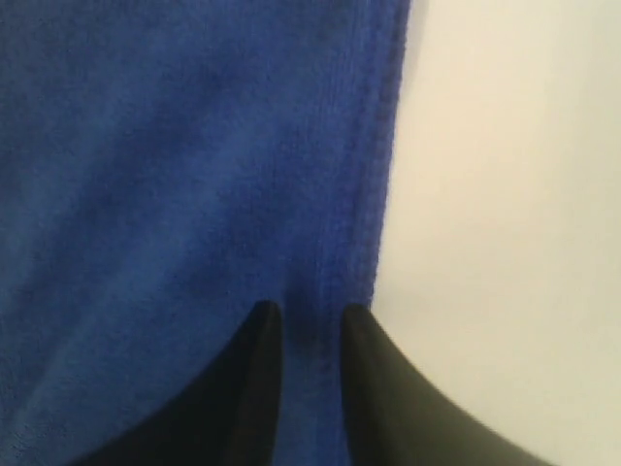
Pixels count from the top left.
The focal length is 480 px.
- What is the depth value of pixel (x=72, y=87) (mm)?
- about 130 millimeters
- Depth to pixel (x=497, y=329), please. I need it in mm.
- about 134 millimeters
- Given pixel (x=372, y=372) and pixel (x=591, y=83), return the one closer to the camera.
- pixel (x=372, y=372)
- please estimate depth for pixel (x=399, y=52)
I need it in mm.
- about 119 millimeters
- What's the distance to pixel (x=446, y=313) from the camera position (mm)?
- about 135 millimeters
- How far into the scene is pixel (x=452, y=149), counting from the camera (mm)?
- about 127 millimeters
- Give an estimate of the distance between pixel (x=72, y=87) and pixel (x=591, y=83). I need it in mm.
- about 134 millimeters
